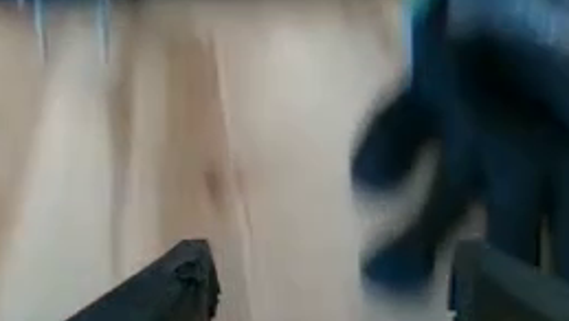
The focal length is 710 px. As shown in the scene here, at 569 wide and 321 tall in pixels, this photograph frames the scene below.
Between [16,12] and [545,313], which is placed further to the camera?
[16,12]

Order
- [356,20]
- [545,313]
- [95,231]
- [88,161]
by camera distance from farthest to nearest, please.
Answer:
[356,20]
[88,161]
[95,231]
[545,313]

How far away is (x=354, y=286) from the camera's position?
24.4 centimetres

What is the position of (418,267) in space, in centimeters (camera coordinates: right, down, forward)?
(4.3, 3.4, 23.2)

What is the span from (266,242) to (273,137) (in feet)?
0.23

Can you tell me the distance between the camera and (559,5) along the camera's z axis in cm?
35.3

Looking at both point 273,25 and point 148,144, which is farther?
point 273,25

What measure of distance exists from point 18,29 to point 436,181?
0.28 metres

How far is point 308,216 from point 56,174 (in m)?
0.11

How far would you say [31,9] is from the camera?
1.481 feet

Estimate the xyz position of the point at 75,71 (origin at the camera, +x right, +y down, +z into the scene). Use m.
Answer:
(-0.113, -0.048, 0.381)

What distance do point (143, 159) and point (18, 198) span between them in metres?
0.05

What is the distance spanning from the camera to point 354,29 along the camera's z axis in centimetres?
41.4

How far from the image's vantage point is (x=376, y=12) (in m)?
0.43

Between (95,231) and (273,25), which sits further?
(273,25)

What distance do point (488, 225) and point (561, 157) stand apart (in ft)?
0.13

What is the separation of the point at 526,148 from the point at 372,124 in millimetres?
62

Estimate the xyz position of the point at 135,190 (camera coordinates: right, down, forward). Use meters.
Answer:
(-0.061, 0.012, 0.291)

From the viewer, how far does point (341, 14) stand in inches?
17.02

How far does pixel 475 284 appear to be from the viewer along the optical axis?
9.5cm

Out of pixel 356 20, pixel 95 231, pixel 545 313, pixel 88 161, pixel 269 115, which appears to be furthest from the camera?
pixel 356 20

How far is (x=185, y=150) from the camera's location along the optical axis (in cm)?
31.5

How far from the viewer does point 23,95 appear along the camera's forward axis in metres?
0.36
